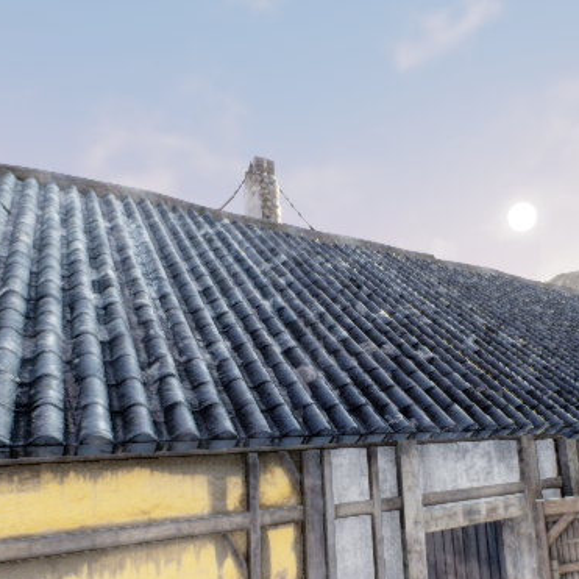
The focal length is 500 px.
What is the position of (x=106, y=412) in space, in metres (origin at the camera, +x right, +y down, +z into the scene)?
(-0.83, 0.59, 2.40)

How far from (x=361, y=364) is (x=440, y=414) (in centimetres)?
75

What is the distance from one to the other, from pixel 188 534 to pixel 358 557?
1.19 m

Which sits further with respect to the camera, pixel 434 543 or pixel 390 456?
pixel 434 543

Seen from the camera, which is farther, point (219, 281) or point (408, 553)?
point (219, 281)

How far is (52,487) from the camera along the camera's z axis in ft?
8.65

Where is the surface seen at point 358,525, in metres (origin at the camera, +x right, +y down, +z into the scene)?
(0.48, 1.64, 3.24)

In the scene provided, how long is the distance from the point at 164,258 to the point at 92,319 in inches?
62.4

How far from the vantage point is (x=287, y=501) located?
3098 mm

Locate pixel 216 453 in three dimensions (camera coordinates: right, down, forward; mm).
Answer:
(-430, 994, 2974)

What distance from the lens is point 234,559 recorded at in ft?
9.37

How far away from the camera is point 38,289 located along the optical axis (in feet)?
11.5

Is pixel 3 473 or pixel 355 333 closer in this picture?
pixel 3 473

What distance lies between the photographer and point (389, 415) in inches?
118

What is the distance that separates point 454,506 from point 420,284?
3.33 m

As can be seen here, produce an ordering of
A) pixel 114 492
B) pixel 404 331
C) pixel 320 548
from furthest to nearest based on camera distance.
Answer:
1. pixel 404 331
2. pixel 320 548
3. pixel 114 492

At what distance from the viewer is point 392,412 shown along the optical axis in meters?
3.00

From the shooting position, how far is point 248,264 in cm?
513

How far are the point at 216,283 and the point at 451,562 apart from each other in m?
4.28

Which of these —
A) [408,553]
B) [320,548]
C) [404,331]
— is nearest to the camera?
[320,548]

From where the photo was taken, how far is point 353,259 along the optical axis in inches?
270

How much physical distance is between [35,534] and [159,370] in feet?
3.27

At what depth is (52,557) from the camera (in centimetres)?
253
